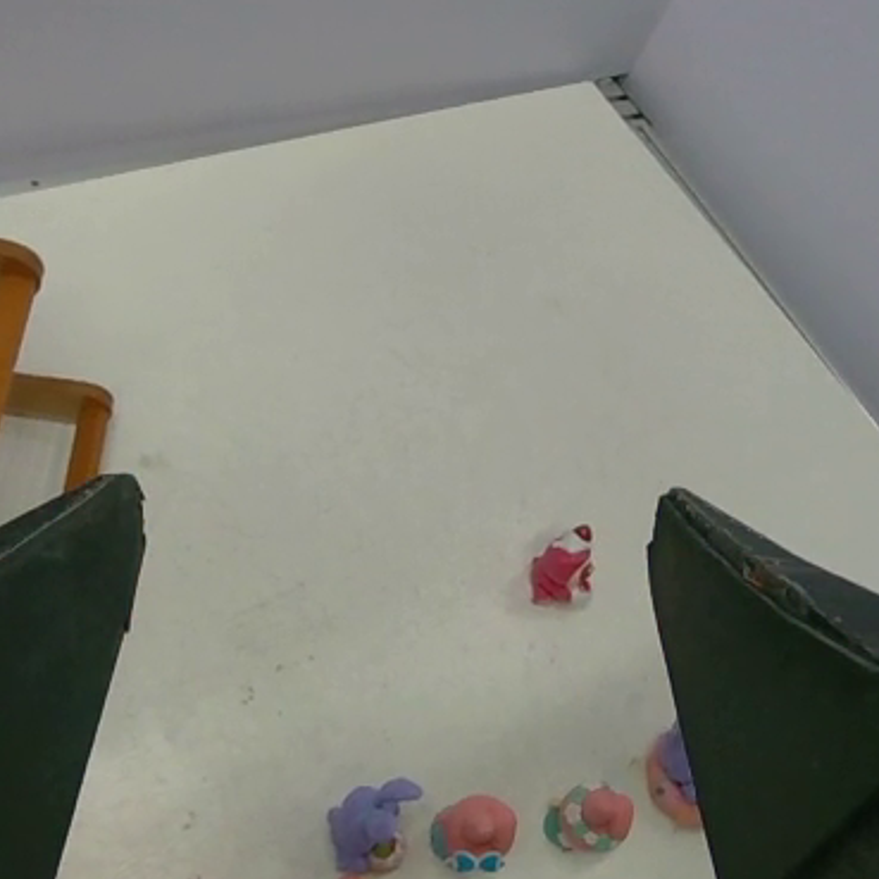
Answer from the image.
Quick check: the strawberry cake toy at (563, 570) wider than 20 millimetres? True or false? true
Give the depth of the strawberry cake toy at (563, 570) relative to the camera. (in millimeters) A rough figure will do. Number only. 655
